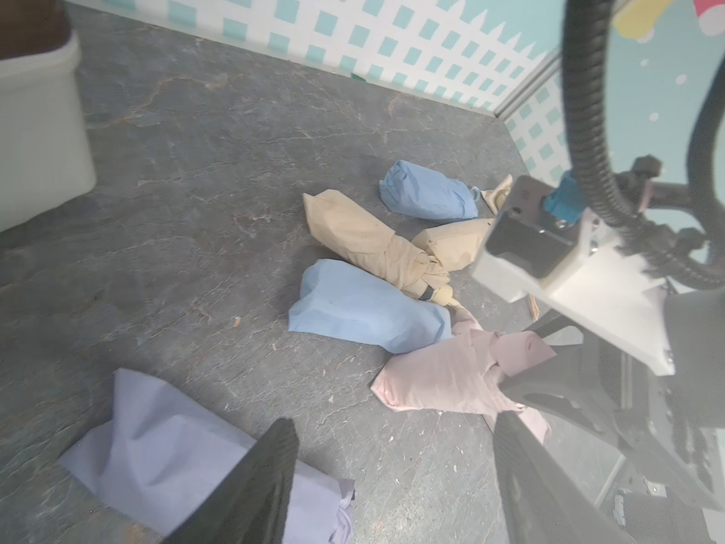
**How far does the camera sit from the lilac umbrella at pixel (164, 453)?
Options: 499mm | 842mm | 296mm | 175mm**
175mm

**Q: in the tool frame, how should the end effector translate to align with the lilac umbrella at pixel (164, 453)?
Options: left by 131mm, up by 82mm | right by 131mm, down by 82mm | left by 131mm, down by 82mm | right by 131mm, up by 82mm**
left by 131mm, down by 82mm

